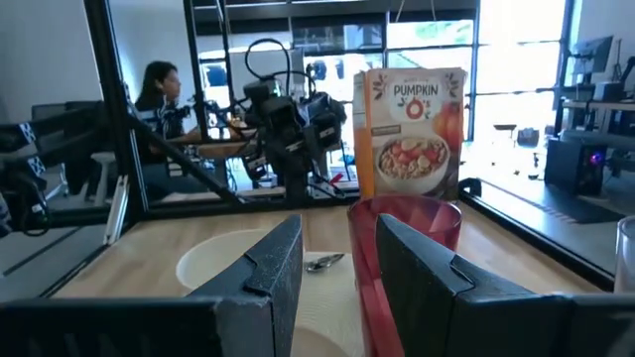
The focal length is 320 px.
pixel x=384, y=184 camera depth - 653 millimeters.
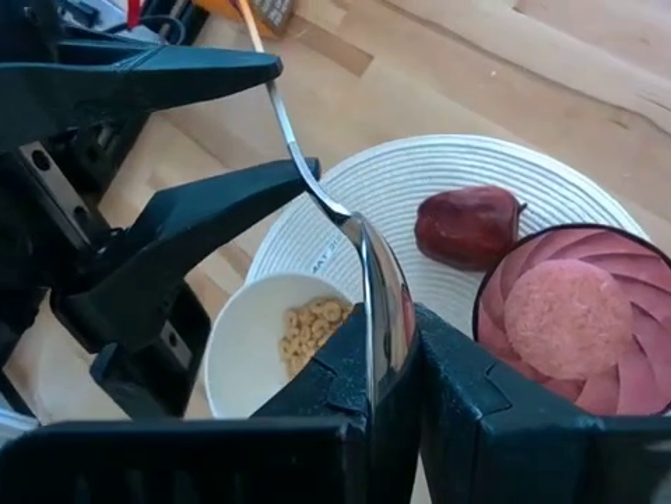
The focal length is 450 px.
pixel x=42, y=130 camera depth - 117 millimeters.
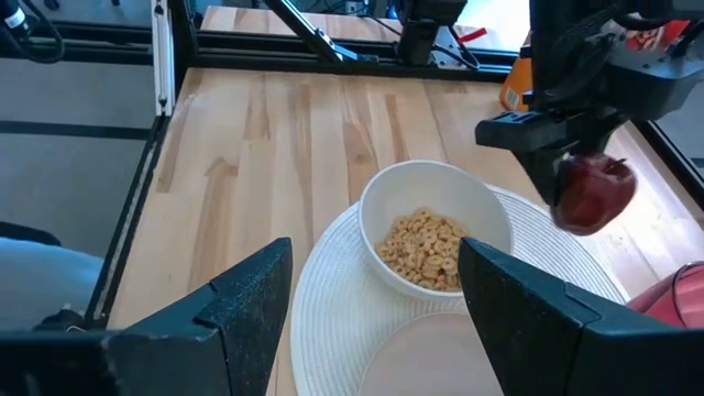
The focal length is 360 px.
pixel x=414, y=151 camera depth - 495 millimeters.
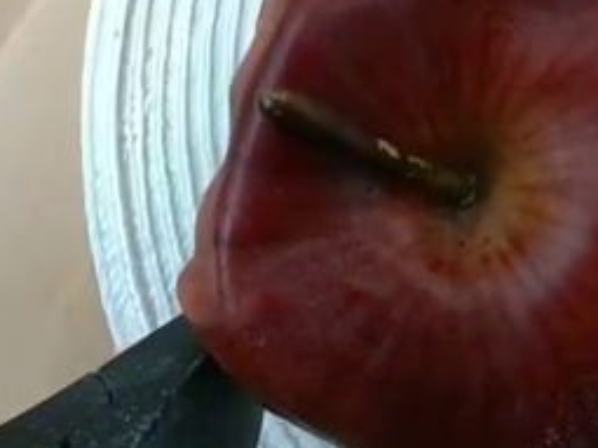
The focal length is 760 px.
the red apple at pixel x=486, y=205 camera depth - 68 millimeters.
